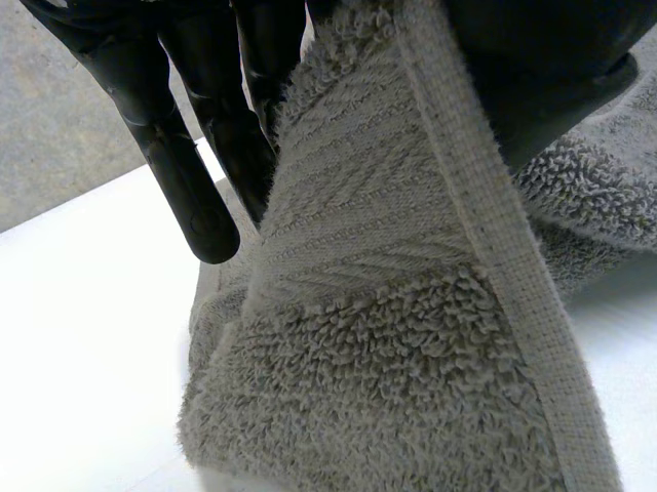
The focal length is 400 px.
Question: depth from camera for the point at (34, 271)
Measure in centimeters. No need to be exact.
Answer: 44 cm

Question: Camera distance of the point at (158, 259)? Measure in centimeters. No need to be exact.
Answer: 41 cm

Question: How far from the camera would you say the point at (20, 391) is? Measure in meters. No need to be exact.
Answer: 0.31 m

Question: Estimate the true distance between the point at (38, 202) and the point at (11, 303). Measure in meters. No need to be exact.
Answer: 0.22 m

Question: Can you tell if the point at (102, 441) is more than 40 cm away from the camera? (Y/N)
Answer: N

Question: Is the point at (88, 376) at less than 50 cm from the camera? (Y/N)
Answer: Y

